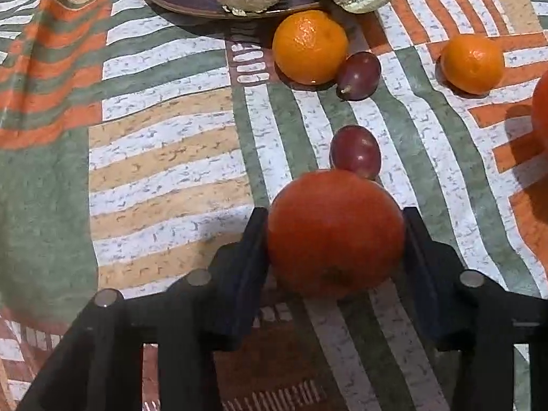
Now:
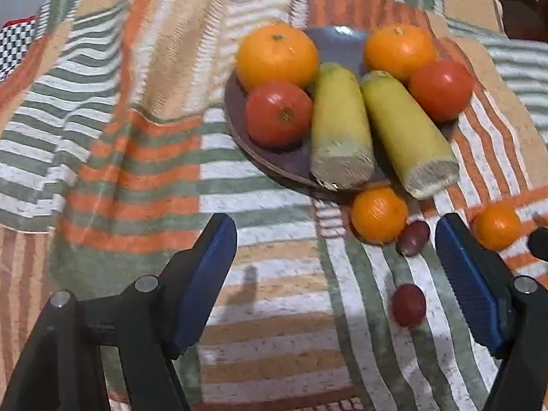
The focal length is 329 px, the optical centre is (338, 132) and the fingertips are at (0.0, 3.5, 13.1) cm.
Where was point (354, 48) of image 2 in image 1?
out of view
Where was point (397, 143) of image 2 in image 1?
out of view
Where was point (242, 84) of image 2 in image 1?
out of view
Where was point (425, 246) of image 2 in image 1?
[376, 87]
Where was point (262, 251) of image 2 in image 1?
[165, 109]
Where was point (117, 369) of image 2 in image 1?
[18, 283]
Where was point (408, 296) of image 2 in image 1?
[349, 140]
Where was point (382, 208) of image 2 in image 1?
[308, 32]
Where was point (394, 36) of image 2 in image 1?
out of view
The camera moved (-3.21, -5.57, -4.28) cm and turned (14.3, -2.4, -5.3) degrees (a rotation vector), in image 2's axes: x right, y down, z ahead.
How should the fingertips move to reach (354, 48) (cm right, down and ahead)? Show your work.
Same point in image 1: out of view, so can't triangulate
Depth ≈ 31.6 cm
Right of the camera = (x − centre x) × depth ÷ focal length = (354 − 338) × 31.6 ÷ 329 = 1.5 cm
Down from the camera = (y − centre y) × depth ÷ focal length = (48 − 132) × 31.6 ÷ 329 = -8.1 cm
Offset = (right, down, depth) − fingertips = (1.5, -8.1, 31.6) − (0.0, 3.5, 13.1) = (1.5, -11.6, 18.5) cm
Would closing now pinch that exact spot? no
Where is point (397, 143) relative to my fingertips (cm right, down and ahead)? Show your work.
Same point in image 1: out of view, so can't triangulate
Depth ≈ 19.7 cm
Right of the camera = (x − centre x) × depth ÷ focal length = (397 − 338) × 19.7 ÷ 329 = 3.5 cm
Down from the camera = (y − centre y) × depth ÷ focal length = (143 − 132) × 19.7 ÷ 329 = 0.7 cm
Offset = (right, down, depth) − fingertips = (3.5, 0.7, 19.7) − (0.0, 3.5, 13.1) = (3.5, -2.8, 6.6) cm
Would closing now pinch that exact spot? no
